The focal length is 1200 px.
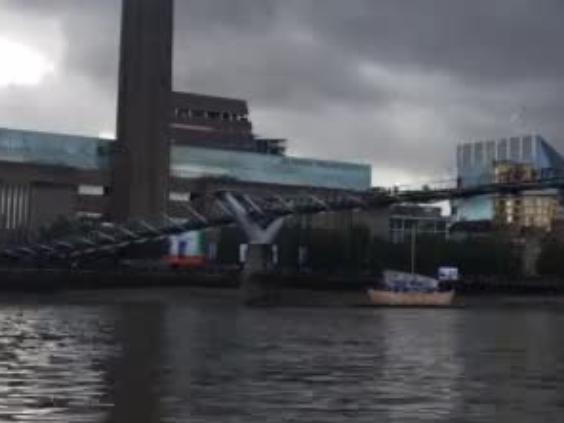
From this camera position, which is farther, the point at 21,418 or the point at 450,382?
the point at 450,382

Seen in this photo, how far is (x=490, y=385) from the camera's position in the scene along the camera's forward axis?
4454 cm

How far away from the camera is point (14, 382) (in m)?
41.3

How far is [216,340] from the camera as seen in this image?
73.0 meters

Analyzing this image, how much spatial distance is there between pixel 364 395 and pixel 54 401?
407 inches

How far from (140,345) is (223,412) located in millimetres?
31999

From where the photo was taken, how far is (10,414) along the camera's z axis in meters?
32.1

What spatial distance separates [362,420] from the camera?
32.9m

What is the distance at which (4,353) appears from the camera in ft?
183

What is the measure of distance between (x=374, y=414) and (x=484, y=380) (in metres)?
13.8

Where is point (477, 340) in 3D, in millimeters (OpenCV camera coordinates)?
(12976, 8542, 79882)

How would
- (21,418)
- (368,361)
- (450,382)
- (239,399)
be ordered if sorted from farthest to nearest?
(368,361)
(450,382)
(239,399)
(21,418)

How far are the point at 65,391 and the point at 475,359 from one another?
88.5 feet

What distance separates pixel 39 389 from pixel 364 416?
37.0 ft

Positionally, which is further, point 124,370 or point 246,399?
point 124,370

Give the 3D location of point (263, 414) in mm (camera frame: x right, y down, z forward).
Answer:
(-498, 5639, 33656)

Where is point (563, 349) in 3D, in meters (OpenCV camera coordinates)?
(16.29, 8.01, 69.58)

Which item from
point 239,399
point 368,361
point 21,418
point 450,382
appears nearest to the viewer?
point 21,418

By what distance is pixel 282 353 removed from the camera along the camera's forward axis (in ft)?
202

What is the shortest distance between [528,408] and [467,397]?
3.51 m

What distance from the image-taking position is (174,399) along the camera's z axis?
37.2 meters

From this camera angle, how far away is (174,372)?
47439 mm
